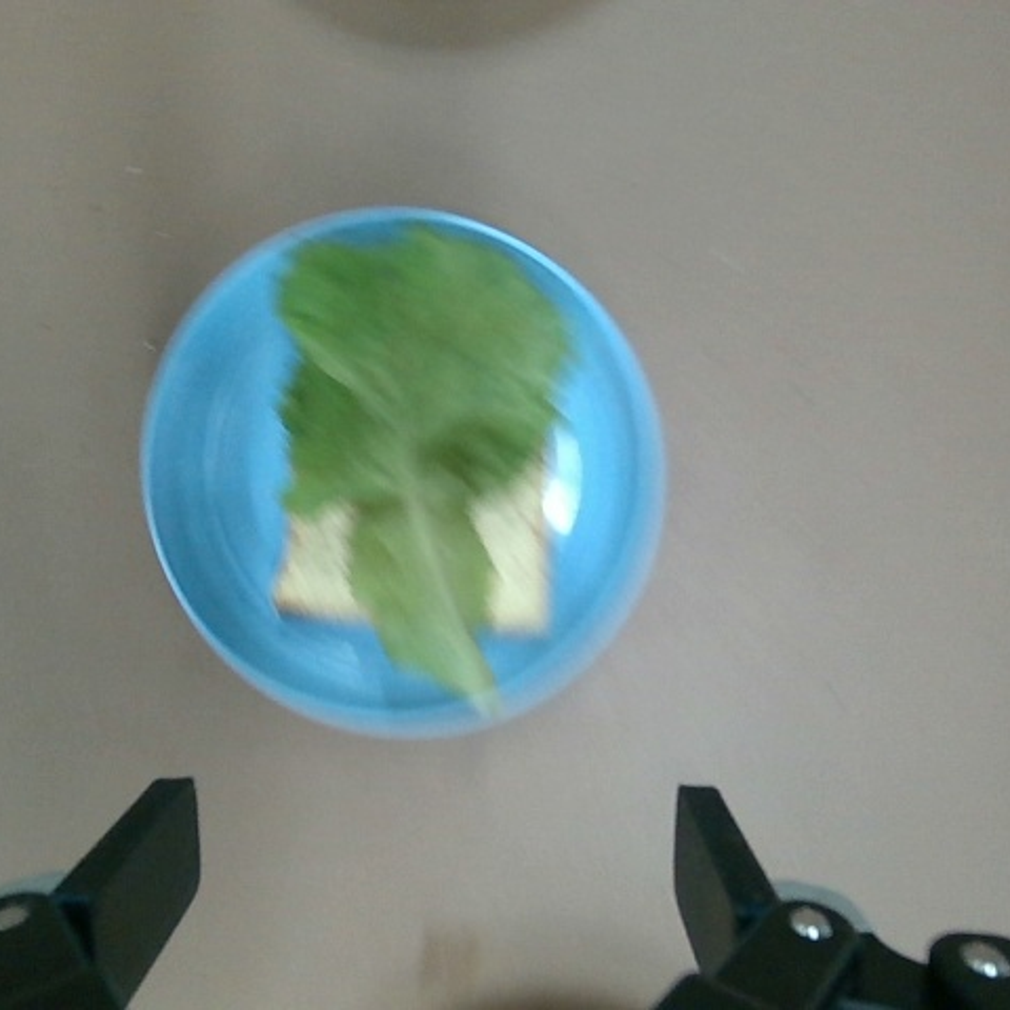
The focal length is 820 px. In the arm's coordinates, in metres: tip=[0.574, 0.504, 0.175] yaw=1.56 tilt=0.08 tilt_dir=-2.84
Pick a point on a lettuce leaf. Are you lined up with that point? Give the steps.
Lettuce leaf: at (434, 348)
Where the gripper would land: (475, 643)
Error right in the image ≈ -0.013 m
Error up in the image ≈ 0.114 m
Image right, in the arm's axes = (cos(yaw), sin(yaw)) = (cos(1.56), sin(1.56)) = (0.011, 1.000)
Image up, in the arm's axes = (-sin(yaw), cos(yaw)) = (-1.000, 0.011)
Move = error right × image right + error up × image up = -0.013 × (0.011, 1.000) + 0.114 × (-1.000, 0.011) = (-0.114, -0.012) m
Goal = tip + move = (0.574, 0.504) + (-0.114, -0.012) = (0.460, 0.492) m
Length of the move = √((-0.114)² + (-0.012)²) = 0.115 m
Lined up (within 0.02 m)? 0.115 ≥ 0.02, so no
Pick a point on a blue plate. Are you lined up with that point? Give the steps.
Blue plate: at (213, 440)
Where the gripper would land: (475, 643)
Error right in the image ≈ -0.104 m
Error up in the image ≈ 0.081 m
Image right, in the arm's axes = (cos(yaw), sin(yaw)) = (cos(1.56), sin(1.56)) = (0.011, 1.000)
Image up, in the arm's axes = (-sin(yaw), cos(yaw)) = (-1.000, 0.011)
Move = error right × image right + error up × image up = -0.104 × (0.011, 1.000) + 0.081 × (-1.000, 0.011) = (-0.082, -0.103) m
Goal = tip + move = (0.574, 0.504) + (-0.082, -0.103) = (0.492, 0.401) m
Length of the move = √((-0.082)² + (-0.103)²) = 0.132 m
Lined up (within 0.02 m)? 0.132 ≥ 0.02, so no
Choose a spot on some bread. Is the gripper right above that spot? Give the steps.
Bread: at (312, 588)
Where the gripper would land: (475, 643)
Error right in the image ≈ -0.066 m
Error up in the image ≈ 0.021 m
Image right, in the arm's axes = (cos(yaw), sin(yaw)) = (cos(1.56), sin(1.56)) = (0.011, 1.000)
Image up, in the arm's axes = (-sin(yaw), cos(yaw)) = (-1.000, 0.011)
Move = error right × image right + error up × image up = -0.066 × (0.011, 1.000) + 0.021 × (-1.000, 0.011) = (-0.022, -0.066) m
Goal = tip + move = (0.574, 0.504) + (-0.022, -0.066) = (0.552, 0.438) m
Length of the move = √((-0.022)² + (-0.066)²) = 0.070 m
Lined up (within 0.02 m)? 0.070 ≥ 0.02, so no
